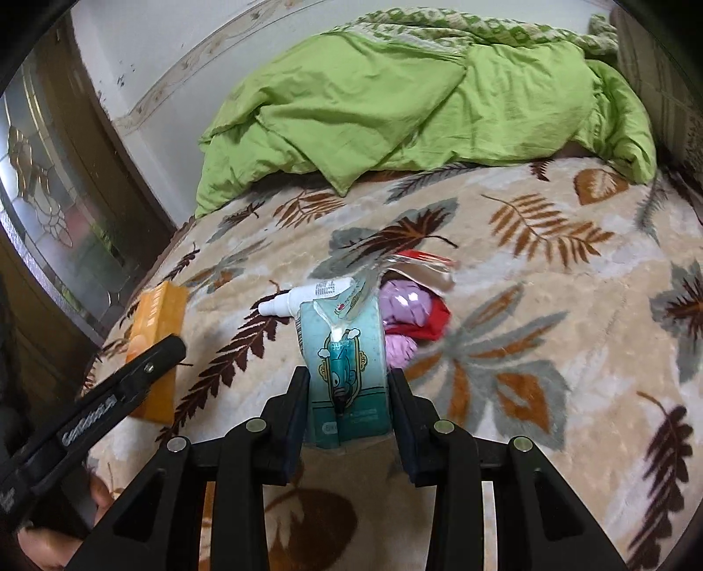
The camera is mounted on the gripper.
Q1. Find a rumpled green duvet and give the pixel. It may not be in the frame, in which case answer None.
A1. (418, 101)

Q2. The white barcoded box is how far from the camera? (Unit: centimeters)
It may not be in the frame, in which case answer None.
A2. None

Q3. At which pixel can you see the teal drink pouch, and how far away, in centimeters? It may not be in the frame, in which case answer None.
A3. (346, 364), 10.8 cm

